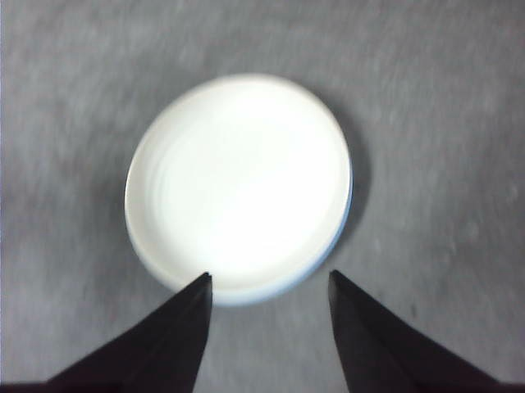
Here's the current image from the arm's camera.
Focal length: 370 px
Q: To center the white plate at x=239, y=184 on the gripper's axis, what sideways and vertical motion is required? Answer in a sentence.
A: The gripper should go 28 mm left and 42 mm down.
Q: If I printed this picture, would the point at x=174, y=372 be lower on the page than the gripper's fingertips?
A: Yes.
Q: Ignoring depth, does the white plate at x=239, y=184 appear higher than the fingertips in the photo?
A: Yes.
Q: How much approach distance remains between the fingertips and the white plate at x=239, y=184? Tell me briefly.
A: 219 mm along the approach axis.
